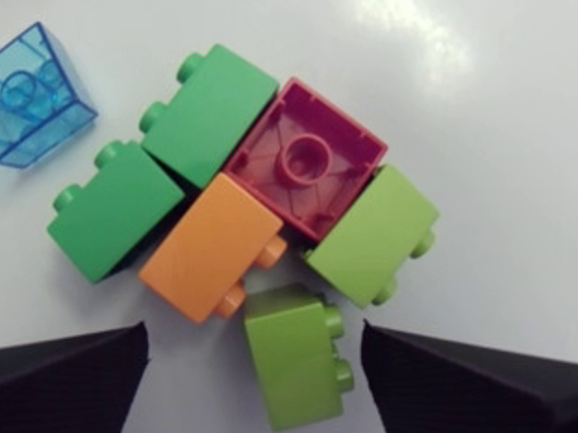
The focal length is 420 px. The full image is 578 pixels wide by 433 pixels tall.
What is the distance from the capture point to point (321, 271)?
0.322 feet

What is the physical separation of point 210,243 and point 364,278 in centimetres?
3.7

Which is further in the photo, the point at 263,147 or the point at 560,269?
the point at 560,269

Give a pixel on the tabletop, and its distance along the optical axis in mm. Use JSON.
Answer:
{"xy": [567, 36], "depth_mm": 142}

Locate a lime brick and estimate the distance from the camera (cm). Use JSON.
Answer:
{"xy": [373, 237], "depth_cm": 10.0}

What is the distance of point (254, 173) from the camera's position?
0.357 ft

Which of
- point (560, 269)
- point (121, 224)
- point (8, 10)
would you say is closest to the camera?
point (121, 224)

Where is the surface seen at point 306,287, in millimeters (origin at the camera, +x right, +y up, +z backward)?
(6, -22, -128)

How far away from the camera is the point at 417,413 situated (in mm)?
82

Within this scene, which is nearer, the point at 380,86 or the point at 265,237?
the point at 265,237

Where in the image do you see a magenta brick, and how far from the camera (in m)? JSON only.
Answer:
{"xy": [308, 154], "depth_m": 0.111}

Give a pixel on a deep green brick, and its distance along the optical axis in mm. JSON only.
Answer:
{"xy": [117, 208], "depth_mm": 92}

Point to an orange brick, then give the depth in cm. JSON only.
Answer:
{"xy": [217, 247], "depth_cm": 9.5}

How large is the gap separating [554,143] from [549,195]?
21mm

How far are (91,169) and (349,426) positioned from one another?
4.77 inches

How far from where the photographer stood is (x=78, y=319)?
0.121m

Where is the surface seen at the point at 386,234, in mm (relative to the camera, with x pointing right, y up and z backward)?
(24, -4, -100)

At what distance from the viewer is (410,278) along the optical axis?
5.24 inches

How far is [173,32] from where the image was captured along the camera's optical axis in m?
0.123

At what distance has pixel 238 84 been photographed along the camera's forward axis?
0.313ft

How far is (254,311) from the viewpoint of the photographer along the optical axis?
4.07 inches

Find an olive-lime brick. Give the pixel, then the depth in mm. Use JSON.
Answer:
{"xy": [293, 354], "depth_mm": 97}
